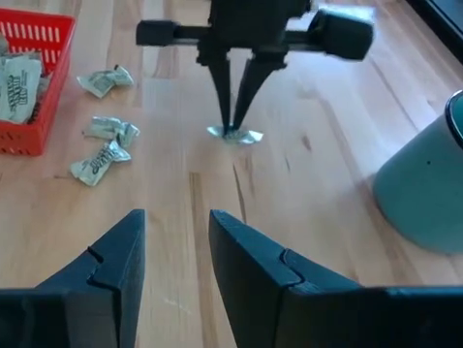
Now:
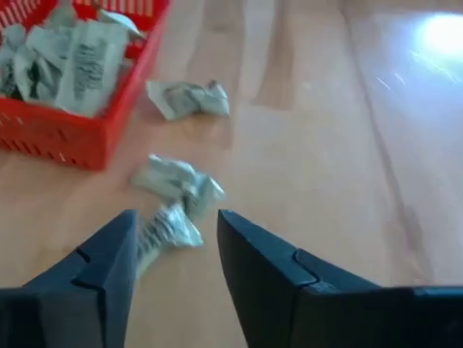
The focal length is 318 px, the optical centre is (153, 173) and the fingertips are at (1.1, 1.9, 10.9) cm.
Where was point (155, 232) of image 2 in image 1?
[103, 156]
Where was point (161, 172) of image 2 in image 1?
[102, 125]
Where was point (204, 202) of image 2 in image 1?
[128, 137]
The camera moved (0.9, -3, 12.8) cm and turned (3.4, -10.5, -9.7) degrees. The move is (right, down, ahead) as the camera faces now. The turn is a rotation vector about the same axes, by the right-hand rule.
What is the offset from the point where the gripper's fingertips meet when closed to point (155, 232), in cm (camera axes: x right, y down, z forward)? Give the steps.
Same point in image 1: (103, 156)
Lens distortion: small
Corrected for the turn = (103, 156) rotated by (-3.4, 10.5, 9.7) degrees = (163, 172)
Shift in y = 172 - 232 = -60 px
Pixels from centre = 172 - 173 = -1 px
Depth = (focal length * move down - pixels from centre * move ahead) / shift = (318 * (-3) - (-1) * 12.8) / (-60) = (-954 - (-12.8)) / (-60) = -941.2 / (-60) = 15.7 cm
Right of the camera = (x - centre x) * depth / focal length = (155 - 153) * 15.7 / 318 = 0.1 cm
Down from the camera = (y - centre y) * depth / focal length = (232 - 173) * 15.7 / 318 = 2.9 cm
From the fingertips = (right, down, depth) - fingertips = (0.1, 2.9, 15.7) - (1.1, 1.9, 10.9) = (-1.0, 1.0, 4.8) cm
Would closing now pinch that exact spot? no
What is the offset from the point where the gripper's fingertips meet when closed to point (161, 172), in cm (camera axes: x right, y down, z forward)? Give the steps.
Same point in image 1: (102, 125)
Lens distortion: small
Corrected for the turn = (102, 125) rotated by (-3.4, 10.5, 9.7) degrees = (168, 142)
Shift in y = 142 - 172 = -30 px
Pixels from centre = 142 - 173 = -31 px
Depth = (focal length * move down - pixels from centre * move ahead) / shift = (318 * (-3) - (-31) * 12.8) / (-30) = (-954 - (-396.8)) / (-30) = -557.2 / (-30) = 18.6 cm
Right of the camera = (x - centre x) * depth / focal length = (161 - 153) * 18.6 / 318 = 0.5 cm
Down from the camera = (y - centre y) * depth / focal length = (172 - 173) * 18.6 / 318 = -0.1 cm
From the fingertips = (right, down, depth) - fingertips = (0.5, -0.1, 18.6) - (1.1, 1.9, 10.9) = (-0.6, -2.0, 7.7) cm
Would closing now pinch that exact spot? no
